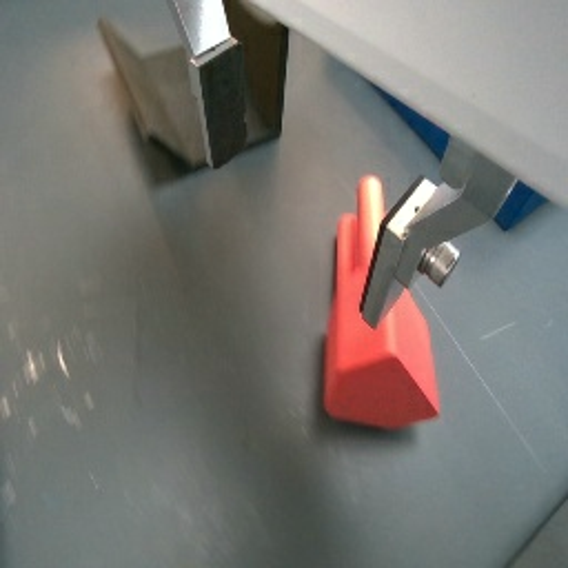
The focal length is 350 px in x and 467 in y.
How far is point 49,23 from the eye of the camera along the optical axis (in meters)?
0.333

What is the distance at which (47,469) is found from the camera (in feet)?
0.544

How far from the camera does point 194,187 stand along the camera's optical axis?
0.253 metres

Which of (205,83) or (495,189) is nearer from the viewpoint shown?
(495,189)

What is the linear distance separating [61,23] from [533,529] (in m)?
0.470

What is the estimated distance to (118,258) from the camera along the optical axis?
0.221m

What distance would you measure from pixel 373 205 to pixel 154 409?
14.9 centimetres

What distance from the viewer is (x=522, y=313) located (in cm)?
22.9

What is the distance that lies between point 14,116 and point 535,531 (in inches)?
15.76

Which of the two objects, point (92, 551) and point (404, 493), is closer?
point (92, 551)

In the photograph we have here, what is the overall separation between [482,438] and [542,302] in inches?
3.84

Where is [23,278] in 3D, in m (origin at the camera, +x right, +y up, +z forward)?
(-0.155, 0.003, 0.210)

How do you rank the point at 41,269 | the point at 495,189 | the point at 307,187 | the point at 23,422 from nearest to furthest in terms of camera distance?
the point at 495,189, the point at 23,422, the point at 41,269, the point at 307,187

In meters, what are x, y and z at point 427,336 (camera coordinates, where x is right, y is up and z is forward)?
(0.082, -0.021, 0.189)

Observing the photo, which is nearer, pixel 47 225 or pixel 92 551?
pixel 92 551

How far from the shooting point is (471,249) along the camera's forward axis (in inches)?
9.83

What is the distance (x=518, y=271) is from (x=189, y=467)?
0.239m

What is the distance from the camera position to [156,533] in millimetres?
158

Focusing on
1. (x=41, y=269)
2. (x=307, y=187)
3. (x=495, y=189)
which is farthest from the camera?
(x=307, y=187)

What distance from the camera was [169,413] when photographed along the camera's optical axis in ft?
0.597

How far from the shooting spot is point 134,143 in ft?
0.883

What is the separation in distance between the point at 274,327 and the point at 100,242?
0.121m

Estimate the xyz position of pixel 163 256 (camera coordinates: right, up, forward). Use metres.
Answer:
(-0.074, 0.014, 0.225)
